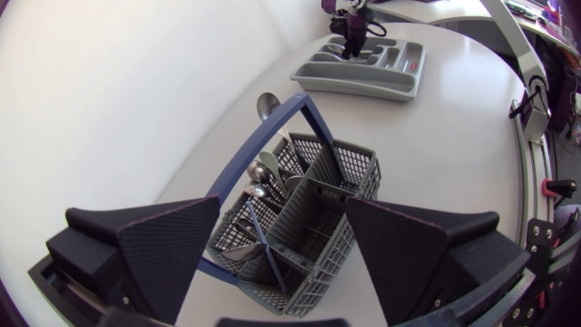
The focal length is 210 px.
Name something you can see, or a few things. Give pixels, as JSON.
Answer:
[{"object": "grey mesh basket", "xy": [330, 173]}]

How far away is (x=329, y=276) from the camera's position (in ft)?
0.725

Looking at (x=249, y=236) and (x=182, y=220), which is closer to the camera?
(x=182, y=220)

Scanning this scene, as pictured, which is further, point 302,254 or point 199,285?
point 199,285

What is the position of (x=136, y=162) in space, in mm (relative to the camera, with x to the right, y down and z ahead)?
(-465, 45, 540)

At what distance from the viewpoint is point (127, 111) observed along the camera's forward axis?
1.621 feet

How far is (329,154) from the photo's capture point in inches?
11.55

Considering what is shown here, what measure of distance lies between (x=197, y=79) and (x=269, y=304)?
2.268 ft

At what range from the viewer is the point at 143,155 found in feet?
1.830

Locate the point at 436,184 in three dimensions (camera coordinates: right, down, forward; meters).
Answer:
(0.258, 0.061, 0.270)

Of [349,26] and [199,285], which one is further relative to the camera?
[349,26]

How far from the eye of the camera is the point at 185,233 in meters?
0.071

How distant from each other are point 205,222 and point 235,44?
796 mm

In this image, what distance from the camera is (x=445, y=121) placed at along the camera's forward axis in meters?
0.328

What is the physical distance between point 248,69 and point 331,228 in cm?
71.5

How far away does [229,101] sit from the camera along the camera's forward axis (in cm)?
77.0

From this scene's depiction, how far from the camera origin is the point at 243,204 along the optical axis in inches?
11.34

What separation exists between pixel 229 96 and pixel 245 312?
0.707 m
